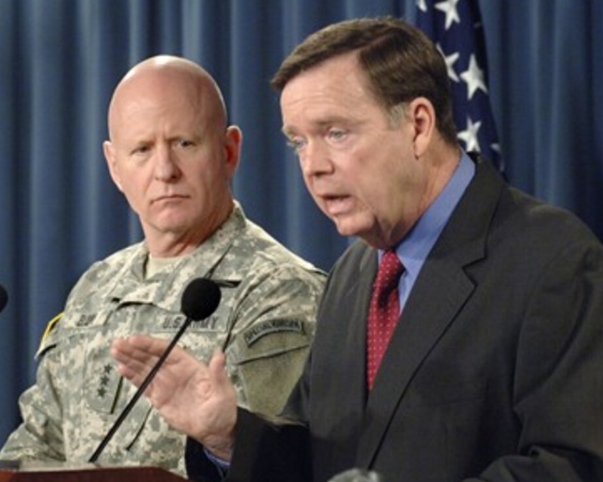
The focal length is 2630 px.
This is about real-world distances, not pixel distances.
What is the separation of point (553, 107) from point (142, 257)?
1.83 metres

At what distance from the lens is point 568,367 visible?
3.90 metres

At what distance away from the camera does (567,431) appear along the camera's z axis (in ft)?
12.6

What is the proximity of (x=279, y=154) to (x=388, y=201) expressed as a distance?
3.92 metres

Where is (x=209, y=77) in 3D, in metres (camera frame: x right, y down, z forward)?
(-0.21, -0.37, 5.98)

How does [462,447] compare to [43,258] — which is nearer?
[462,447]

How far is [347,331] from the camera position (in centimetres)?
458

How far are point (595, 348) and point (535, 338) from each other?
3.8 inches

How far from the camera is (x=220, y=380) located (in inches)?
164

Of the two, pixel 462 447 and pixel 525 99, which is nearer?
pixel 462 447

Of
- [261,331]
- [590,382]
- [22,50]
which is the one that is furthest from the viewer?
[22,50]

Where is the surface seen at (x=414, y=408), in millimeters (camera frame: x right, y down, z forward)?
(179, 265, 4165)

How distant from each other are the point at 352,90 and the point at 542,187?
124 inches

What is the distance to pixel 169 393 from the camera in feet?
13.7

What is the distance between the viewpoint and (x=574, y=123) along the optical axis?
7303 mm

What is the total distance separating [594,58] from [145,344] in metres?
3.35

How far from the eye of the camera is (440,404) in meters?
4.13

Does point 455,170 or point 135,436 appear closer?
point 455,170

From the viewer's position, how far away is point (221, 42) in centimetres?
845

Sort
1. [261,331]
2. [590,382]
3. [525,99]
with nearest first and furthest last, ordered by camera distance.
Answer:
[590,382] → [261,331] → [525,99]

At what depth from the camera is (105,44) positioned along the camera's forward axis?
8.73m

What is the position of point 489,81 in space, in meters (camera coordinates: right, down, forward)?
(0.54, -0.46, 7.54)

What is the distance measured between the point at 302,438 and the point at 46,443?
1323mm
